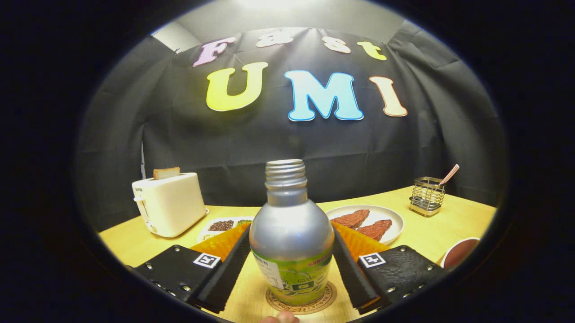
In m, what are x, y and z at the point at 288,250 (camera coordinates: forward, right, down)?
(0.086, -0.002, 0.065)

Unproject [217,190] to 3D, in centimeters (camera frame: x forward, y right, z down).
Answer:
(54.0, -30.2, 10.9)

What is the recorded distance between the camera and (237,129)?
52.9 cm

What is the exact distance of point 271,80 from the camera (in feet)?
1.72

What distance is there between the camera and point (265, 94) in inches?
20.69

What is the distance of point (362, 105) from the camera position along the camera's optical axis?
54.4 cm

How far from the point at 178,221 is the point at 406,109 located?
1069 mm

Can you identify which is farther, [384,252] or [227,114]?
[227,114]

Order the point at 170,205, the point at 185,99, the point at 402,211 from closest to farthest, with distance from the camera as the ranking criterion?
the point at 170,205, the point at 402,211, the point at 185,99

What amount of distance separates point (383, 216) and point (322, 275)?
0.27 m

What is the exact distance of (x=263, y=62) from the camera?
518 millimetres

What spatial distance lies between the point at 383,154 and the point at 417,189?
287 mm

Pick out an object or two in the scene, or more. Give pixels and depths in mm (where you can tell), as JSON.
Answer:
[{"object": "open bottle", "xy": [291, 237], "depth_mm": 89}, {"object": "coaster", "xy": [325, 303]}]

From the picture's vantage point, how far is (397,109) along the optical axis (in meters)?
0.55

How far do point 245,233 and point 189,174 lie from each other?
0.35 meters

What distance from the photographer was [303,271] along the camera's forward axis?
8.8 cm

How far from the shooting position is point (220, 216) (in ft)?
1.29
